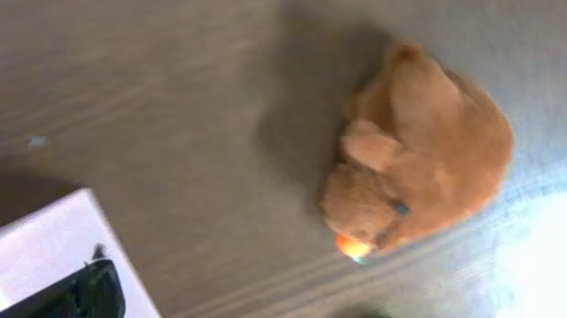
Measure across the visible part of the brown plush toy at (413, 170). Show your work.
Real size ≈ 8.2 cm
Edge pixels: (346, 127), (476, 211)
Size in pixels = √((476 - 346)² + (211 - 127)²) = 155 px
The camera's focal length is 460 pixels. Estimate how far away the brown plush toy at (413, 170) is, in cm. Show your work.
Depth = focal length × real size / size in pixels = 460 × 8.2 / 155 = 24.3 cm
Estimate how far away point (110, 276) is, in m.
0.091
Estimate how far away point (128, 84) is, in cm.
28.2
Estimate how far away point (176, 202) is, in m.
0.292
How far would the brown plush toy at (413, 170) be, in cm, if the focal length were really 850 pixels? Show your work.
Depth = focal length × real size / size in pixels = 850 × 8.2 / 155 = 45.0 cm
